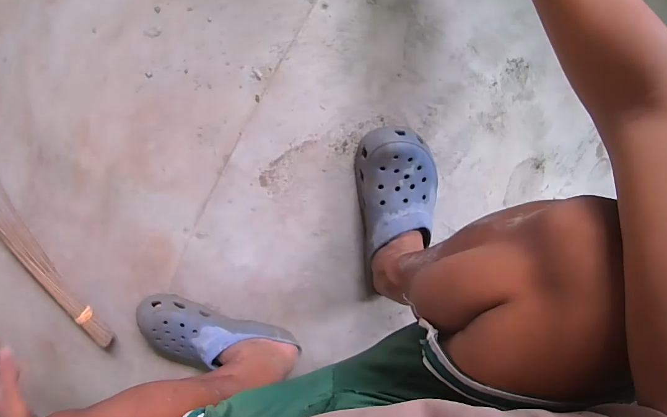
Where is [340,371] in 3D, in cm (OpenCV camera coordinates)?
(0.9, 20.9, 45.6)

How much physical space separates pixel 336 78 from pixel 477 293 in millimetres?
368

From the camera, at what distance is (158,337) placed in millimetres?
577

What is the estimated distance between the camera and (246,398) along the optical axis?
414 mm

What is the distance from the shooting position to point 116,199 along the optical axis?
521 millimetres

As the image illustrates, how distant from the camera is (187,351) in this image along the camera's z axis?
0.603 metres

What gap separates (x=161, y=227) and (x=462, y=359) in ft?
1.559

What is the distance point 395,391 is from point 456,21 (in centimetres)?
50.8

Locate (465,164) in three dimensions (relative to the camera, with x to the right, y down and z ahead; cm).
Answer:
(22.4, -7.2, 61.7)

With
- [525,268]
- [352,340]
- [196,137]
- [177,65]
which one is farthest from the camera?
[352,340]

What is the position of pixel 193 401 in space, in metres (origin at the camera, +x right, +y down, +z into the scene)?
(-0.159, 0.229, 0.382)

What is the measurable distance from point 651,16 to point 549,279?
198 millimetres

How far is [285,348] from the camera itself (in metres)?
0.641

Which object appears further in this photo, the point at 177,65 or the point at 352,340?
the point at 352,340

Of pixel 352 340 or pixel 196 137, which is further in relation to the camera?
pixel 352 340

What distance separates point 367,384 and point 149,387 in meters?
0.249

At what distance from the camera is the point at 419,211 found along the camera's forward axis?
1.834ft

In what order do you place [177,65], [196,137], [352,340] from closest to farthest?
[177,65] < [196,137] < [352,340]

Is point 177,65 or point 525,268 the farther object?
point 177,65

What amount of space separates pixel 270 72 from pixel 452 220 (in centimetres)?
40.0

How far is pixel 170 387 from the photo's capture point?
1.269 ft

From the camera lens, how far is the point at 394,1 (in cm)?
48.1

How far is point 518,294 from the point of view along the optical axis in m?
0.226
